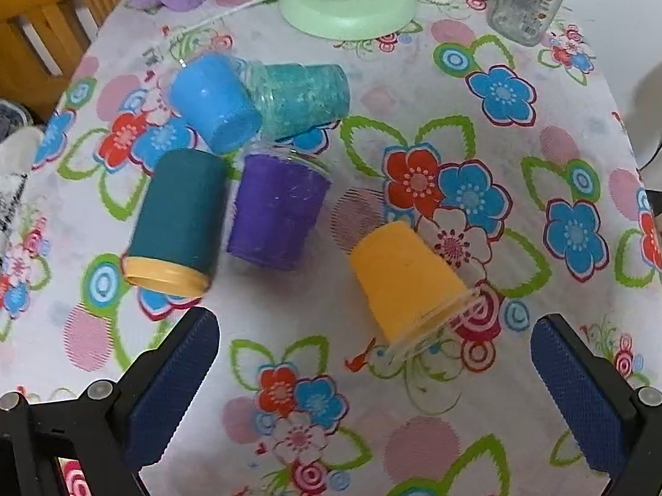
Q: Relative position in the image: is the orange cup at pixel [406, 281] right or left of the purple cup at pixel [274, 211]?
A: right
Q: Toward the glittery teal cup at pixel [302, 97]: must the orange cup at pixel [406, 281] shift left or right in the frame?
A: left
Q: which way should the light blue cup at pixel [213, 100] move sideways to be horizontally centered in the image? one word please.
A: right
Q: Hey, in this wrist-cam shot, is the glittery teal cup at pixel [302, 97] down or up from the orange cup at pixel [406, 281]?
A: up
Q: Does the light blue cup at pixel [213, 100] need to move down or up in the image so that it reaches the orange cup at pixel [406, 281]?
A: down
Q: Does the purple cup at pixel [274, 211] come in narrower than 10 cm? (yes/no)
A: yes
